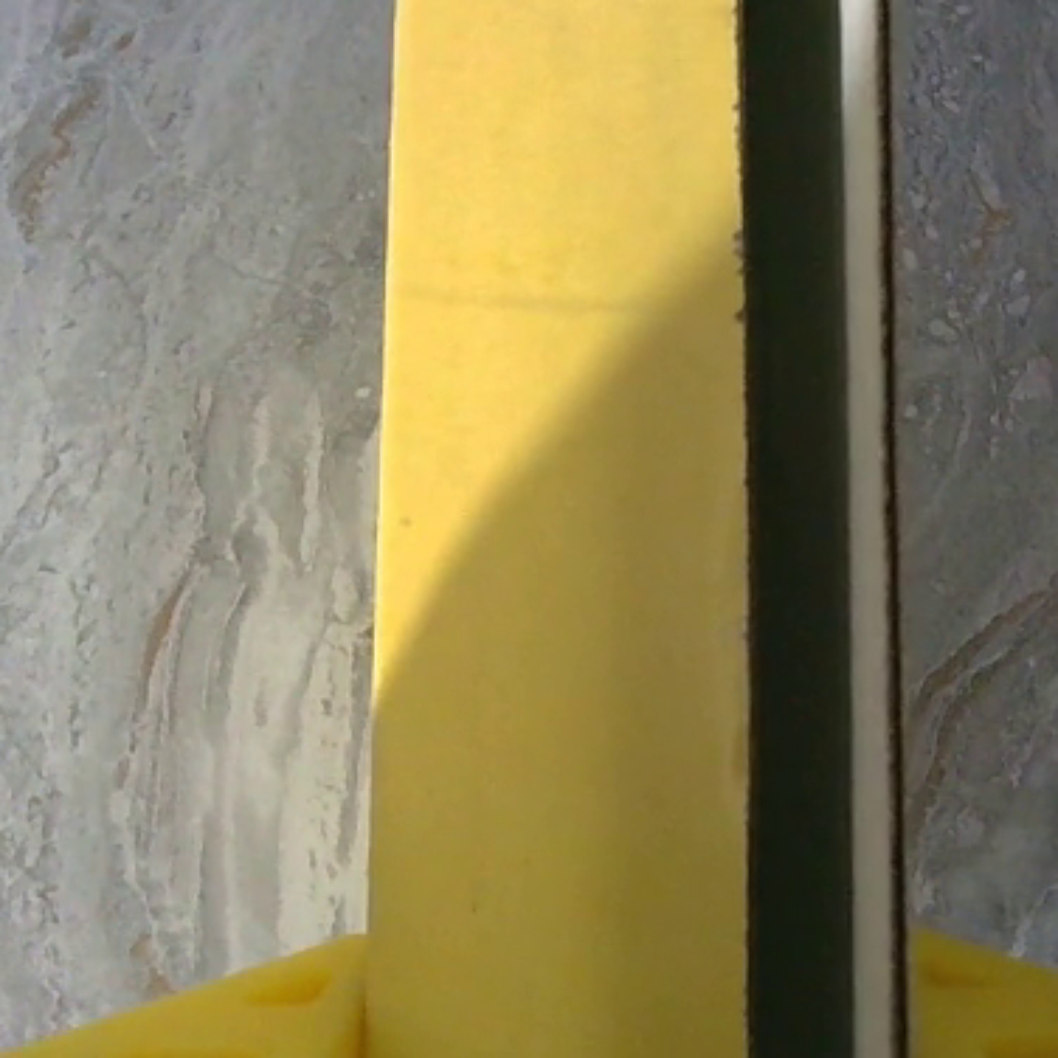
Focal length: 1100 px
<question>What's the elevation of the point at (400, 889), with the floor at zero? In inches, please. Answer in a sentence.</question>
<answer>Its height is 5.3 in.</answer>
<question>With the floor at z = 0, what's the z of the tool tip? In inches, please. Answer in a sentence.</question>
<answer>The drop is 4.4 in.</answer>
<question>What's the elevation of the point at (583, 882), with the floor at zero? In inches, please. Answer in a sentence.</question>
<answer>Its height is 5.5 in.</answer>
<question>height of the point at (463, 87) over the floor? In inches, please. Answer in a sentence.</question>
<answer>It's 5.4 in up.</answer>
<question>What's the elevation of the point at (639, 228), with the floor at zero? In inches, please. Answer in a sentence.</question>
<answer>It's 5.5 in up.</answer>
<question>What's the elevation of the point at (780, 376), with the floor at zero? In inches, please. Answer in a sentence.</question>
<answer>Its height is 5.6 in.</answer>
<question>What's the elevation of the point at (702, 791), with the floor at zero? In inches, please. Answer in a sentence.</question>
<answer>Its height is 5.6 in.</answer>
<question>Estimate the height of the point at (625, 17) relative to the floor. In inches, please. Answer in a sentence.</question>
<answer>It's 5.5 in up.</answer>
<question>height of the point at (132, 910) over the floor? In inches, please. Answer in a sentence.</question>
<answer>It's 0.0 in up.</answer>
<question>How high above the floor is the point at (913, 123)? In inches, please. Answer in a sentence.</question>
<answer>Its height is 0.0 in.</answer>
